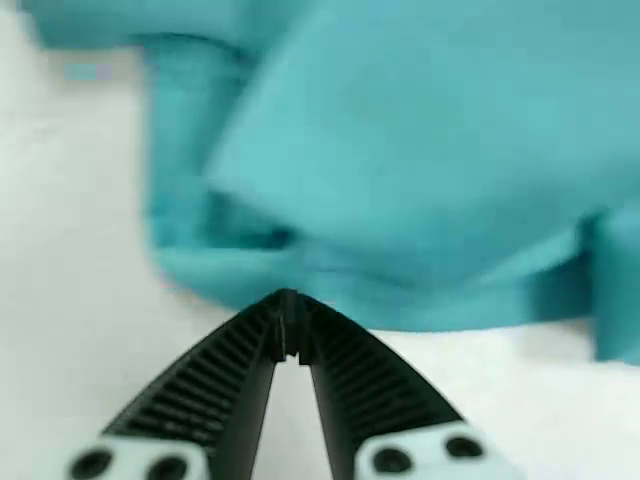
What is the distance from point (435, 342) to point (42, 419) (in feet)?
0.576

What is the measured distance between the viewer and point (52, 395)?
19.7 cm

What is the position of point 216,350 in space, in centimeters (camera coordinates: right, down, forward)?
(-2.4, 2.5, 10.3)

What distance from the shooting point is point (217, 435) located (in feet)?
0.266

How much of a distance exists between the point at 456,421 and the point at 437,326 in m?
0.074

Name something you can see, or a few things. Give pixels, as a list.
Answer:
- teal shirt (419, 160)

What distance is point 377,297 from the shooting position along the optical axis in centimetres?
15.6

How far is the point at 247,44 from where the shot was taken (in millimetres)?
145

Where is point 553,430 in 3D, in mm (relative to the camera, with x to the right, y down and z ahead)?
(82, 66, 158)

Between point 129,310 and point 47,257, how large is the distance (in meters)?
0.039

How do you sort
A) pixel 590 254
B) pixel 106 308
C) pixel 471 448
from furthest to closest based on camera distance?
pixel 106 308 > pixel 590 254 > pixel 471 448

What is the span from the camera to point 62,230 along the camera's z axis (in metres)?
0.176

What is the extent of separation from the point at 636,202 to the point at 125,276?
0.176 m

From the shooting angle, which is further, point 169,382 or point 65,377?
point 65,377

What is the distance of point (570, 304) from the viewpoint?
0.481 ft

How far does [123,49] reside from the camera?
154 mm

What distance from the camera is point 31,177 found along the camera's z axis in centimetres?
17.3

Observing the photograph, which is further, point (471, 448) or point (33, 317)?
point (33, 317)
